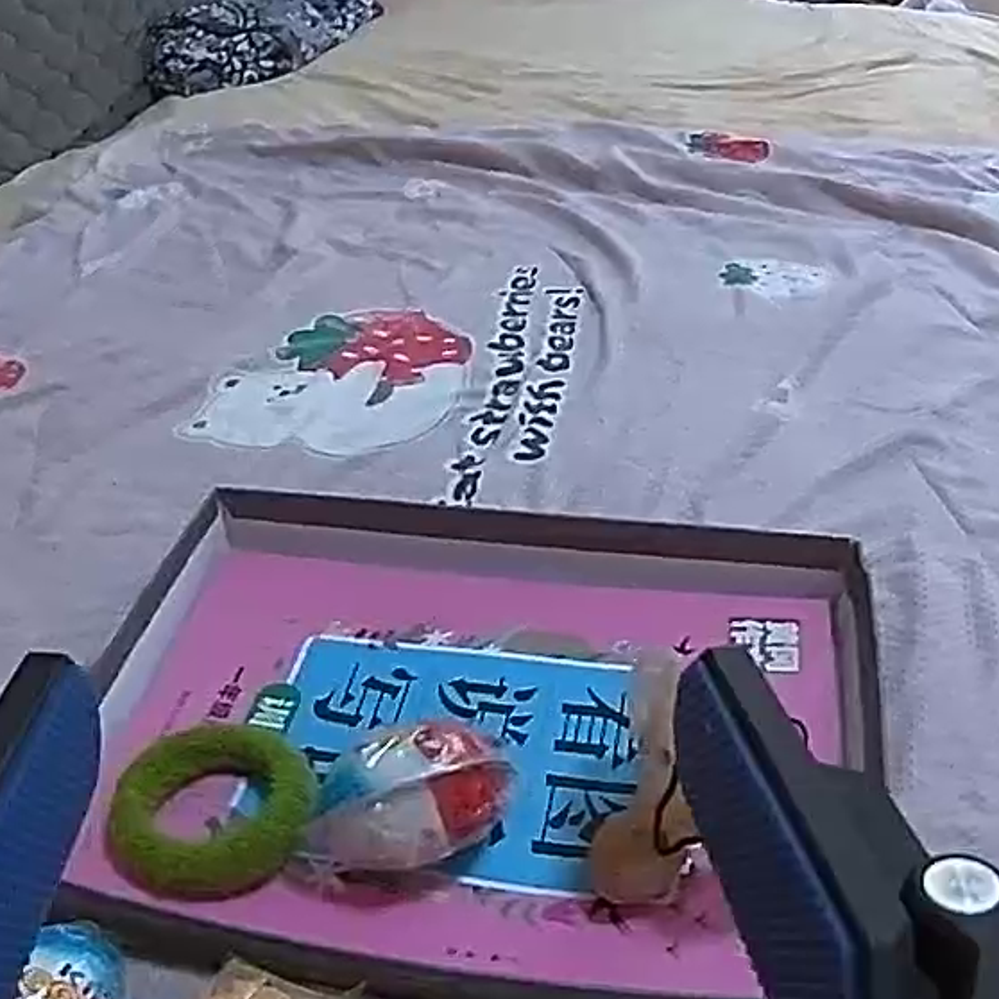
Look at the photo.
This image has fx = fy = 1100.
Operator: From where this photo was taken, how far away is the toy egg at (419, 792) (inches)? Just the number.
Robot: 13.4
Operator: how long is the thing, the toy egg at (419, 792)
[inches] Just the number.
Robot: 2.7
